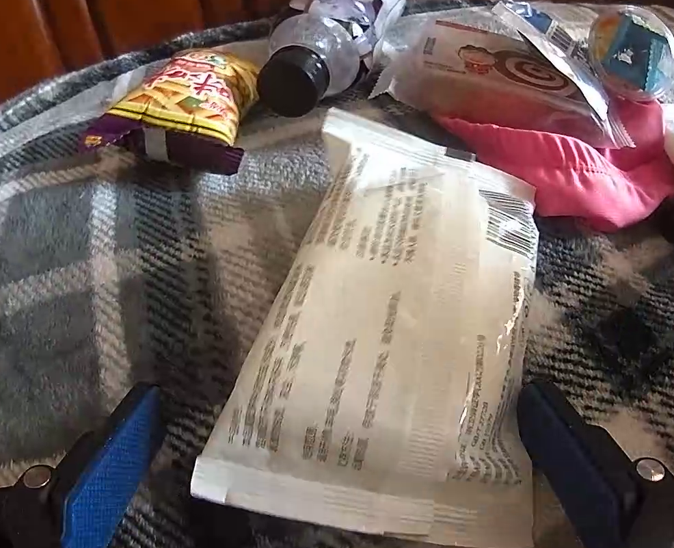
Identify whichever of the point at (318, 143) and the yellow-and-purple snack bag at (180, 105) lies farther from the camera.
The more distant is the point at (318, 143).
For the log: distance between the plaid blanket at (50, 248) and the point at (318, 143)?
I get 12.9 centimeters.
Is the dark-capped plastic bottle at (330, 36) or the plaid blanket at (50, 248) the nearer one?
The plaid blanket, it seems.
